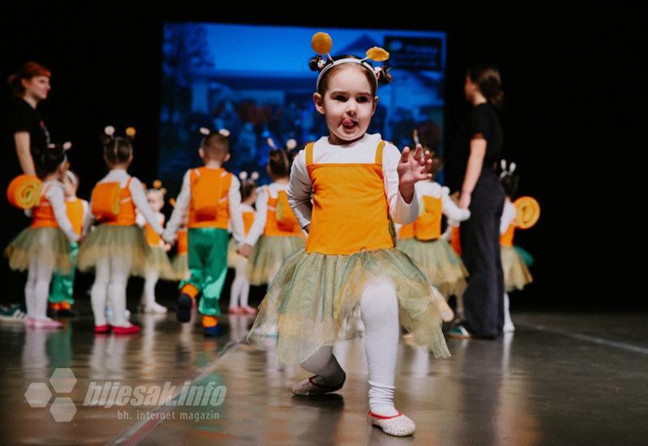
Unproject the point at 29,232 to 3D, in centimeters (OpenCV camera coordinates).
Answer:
(-173, 5, 489)

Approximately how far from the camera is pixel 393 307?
7.29 feet

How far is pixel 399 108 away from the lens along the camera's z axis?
26.4ft

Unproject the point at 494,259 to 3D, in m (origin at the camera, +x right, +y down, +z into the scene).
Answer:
(0.94, 0.20, 4.60)

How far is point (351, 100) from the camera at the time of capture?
2.37 meters

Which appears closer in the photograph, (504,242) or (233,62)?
(504,242)

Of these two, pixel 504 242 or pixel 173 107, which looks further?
pixel 173 107

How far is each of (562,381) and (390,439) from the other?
1.21 metres

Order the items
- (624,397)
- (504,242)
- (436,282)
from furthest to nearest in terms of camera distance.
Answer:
(504,242), (436,282), (624,397)

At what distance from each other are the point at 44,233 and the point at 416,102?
170 inches

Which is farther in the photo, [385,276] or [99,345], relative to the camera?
[99,345]

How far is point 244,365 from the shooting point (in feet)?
10.8

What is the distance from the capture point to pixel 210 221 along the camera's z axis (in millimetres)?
4535

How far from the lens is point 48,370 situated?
9.98 ft

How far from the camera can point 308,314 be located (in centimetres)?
227

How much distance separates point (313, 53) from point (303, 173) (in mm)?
5865

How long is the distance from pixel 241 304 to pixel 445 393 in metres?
3.77

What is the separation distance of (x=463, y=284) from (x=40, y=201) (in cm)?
259

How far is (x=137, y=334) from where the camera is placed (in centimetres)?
446

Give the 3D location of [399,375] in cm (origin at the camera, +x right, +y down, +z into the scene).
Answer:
(28, 56, 308)

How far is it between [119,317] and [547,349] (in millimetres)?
2249

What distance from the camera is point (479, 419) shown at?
2291 millimetres

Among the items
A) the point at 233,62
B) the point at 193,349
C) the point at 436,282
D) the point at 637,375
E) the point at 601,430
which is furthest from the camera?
the point at 233,62
